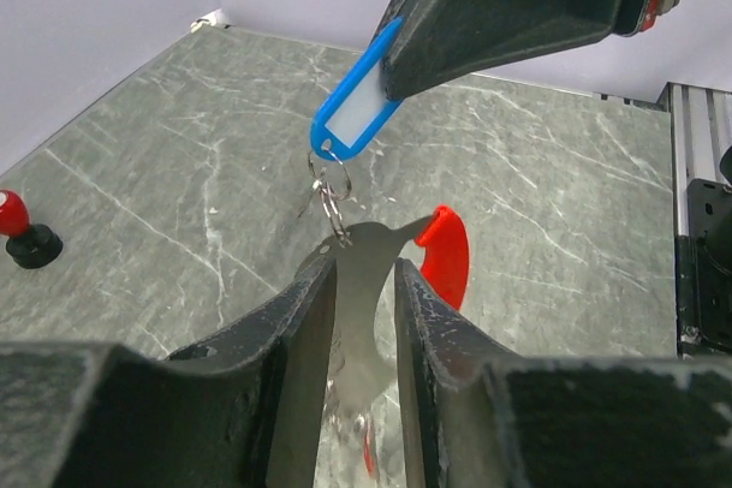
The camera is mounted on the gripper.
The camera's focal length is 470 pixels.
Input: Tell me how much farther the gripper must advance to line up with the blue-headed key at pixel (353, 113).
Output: 2.5 centimeters
